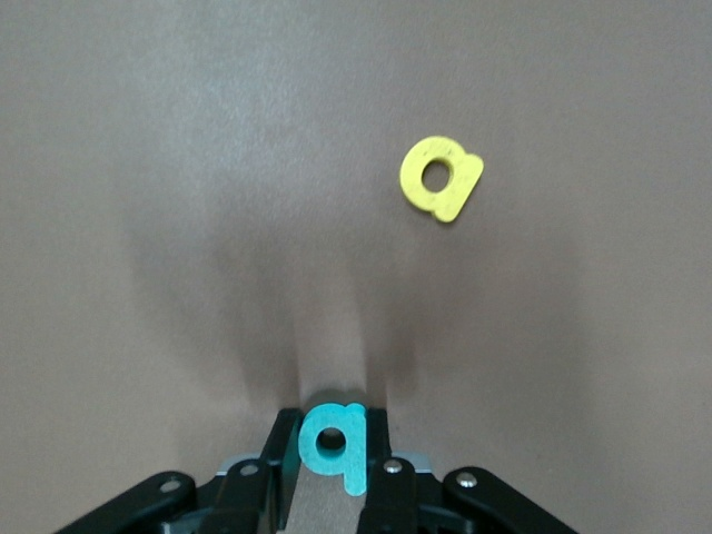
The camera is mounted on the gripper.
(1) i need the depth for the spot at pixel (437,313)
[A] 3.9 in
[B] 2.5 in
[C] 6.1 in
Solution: [C] 6.1 in
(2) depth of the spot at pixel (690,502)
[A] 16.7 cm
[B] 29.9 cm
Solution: [A] 16.7 cm
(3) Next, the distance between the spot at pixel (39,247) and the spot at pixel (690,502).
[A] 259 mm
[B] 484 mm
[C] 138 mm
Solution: [A] 259 mm
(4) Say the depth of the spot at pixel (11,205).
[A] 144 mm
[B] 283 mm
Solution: [A] 144 mm
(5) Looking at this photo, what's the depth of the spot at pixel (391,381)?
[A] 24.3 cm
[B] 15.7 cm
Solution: [B] 15.7 cm
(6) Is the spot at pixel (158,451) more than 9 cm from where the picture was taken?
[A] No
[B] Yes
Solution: [B] Yes
